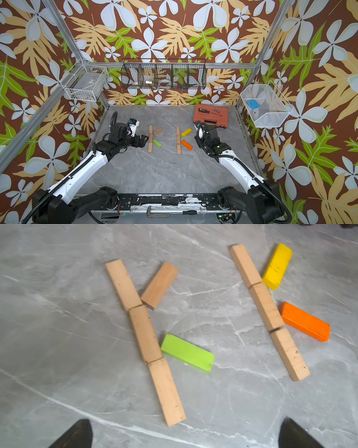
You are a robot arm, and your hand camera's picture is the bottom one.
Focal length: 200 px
The camera sees the yellow plank seen at (278, 265) at a depth of 0.36 m.
The range from the camera to the short bare plank seen at (159, 285) is 0.30 m.
The depth of the orange plank seen at (306, 321) minus the depth of the green plank seen at (187, 352) comes out to 0.05 m.
Seen from the camera, the spot at (42, 278) lies at a depth of 0.28 m.
Between the spot at (278, 259) and the spot at (257, 387), the object deeper in the scene is the spot at (278, 259).
From the camera's viewpoint, the closer of the spot at (86, 441) and the spot at (264, 337) is the spot at (86, 441).
The camera depth at the spot at (225, 305) is 0.33 m.
